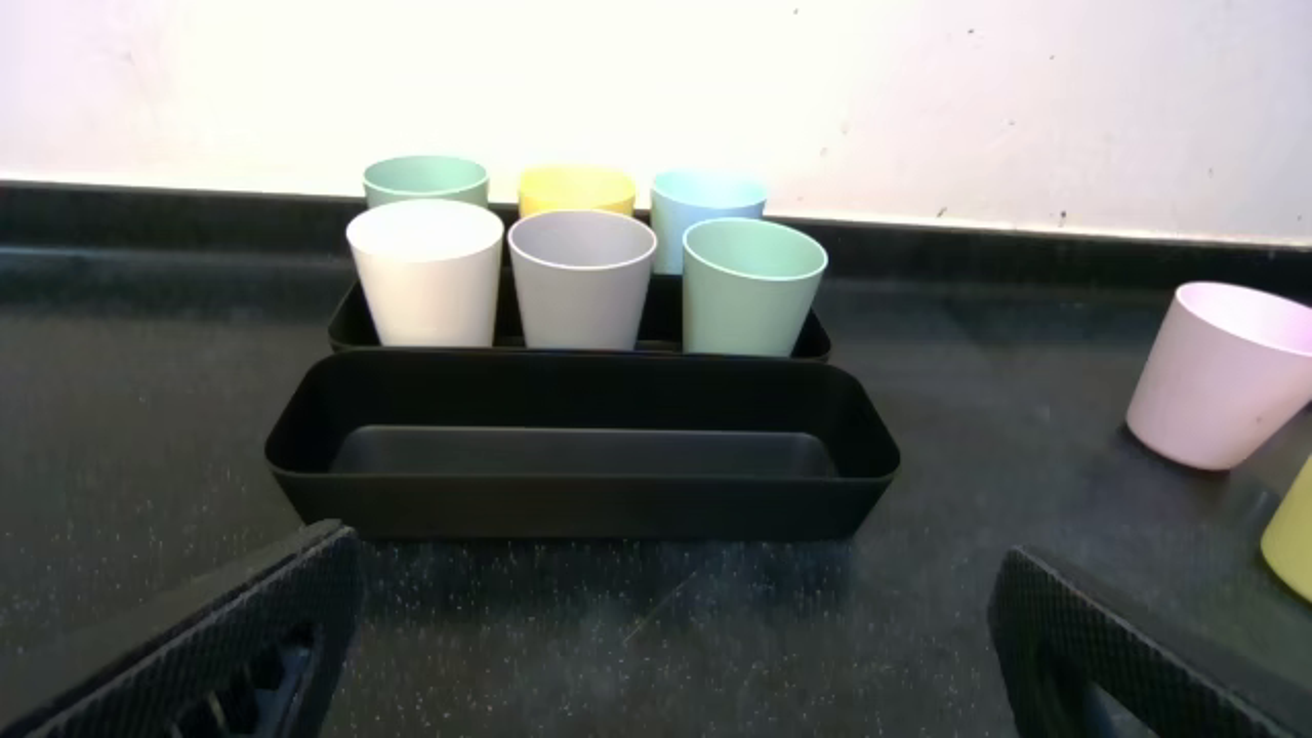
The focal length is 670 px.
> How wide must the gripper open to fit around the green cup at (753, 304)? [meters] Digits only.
0.066
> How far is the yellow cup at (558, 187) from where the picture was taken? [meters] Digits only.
0.413
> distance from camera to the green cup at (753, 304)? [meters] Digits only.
0.323
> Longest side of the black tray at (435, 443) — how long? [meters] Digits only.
0.260
